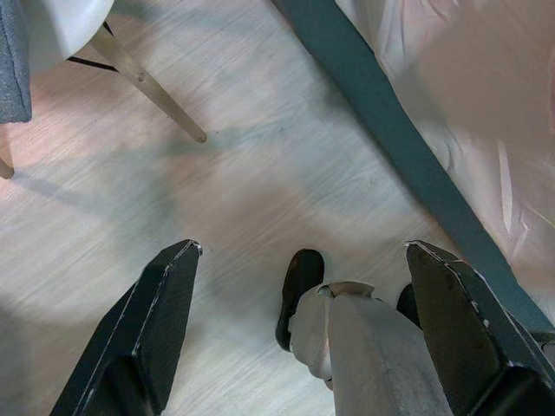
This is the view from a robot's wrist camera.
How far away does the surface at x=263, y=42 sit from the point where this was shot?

27.2 in

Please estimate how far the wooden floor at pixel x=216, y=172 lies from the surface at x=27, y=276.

15.6 in

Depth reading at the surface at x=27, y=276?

25.4 in

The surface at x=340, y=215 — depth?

26.6 in

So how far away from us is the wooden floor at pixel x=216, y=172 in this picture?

26.3 in

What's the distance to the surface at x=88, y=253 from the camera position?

25.6 in

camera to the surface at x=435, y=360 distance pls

3.5 in

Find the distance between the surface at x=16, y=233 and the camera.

25.5 in

